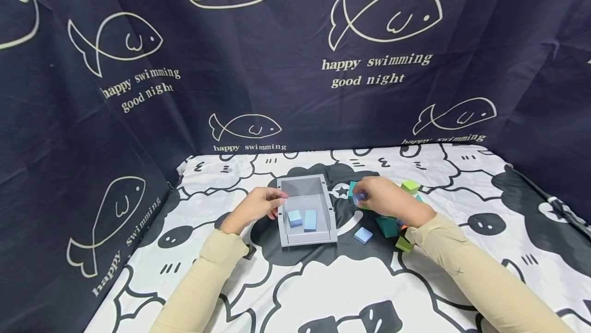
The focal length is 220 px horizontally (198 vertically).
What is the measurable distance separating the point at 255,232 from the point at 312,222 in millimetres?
142

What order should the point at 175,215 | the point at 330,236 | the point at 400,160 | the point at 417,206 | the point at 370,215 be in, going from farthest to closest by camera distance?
1. the point at 400,160
2. the point at 175,215
3. the point at 370,215
4. the point at 330,236
5. the point at 417,206

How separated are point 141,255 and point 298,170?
0.475 m

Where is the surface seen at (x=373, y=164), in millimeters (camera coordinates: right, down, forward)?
(262, -6, 683)

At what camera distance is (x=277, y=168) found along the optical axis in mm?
712

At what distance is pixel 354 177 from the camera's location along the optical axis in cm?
64.3

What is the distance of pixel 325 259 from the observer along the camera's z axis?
465 mm

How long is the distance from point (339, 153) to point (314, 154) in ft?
0.279

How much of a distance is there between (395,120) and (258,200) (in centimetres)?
48.1

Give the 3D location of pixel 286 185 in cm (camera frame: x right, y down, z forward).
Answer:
(-0.9, 5.8, 57.7)

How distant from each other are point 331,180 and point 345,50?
0.374m

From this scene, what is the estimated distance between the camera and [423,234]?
0.346m

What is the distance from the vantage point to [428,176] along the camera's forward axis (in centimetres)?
62.3

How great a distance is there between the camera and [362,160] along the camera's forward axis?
27.69 inches

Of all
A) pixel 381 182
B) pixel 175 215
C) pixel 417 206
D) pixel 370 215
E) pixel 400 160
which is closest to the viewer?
pixel 417 206

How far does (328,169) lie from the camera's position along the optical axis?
2.268 ft

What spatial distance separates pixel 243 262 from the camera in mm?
475

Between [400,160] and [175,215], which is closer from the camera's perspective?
[175,215]

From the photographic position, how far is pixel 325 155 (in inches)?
28.99

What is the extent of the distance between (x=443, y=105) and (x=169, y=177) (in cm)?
86.0

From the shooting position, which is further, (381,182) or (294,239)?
(294,239)

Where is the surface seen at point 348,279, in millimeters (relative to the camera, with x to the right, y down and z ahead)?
(114, 247, 428)

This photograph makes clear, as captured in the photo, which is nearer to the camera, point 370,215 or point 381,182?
point 381,182
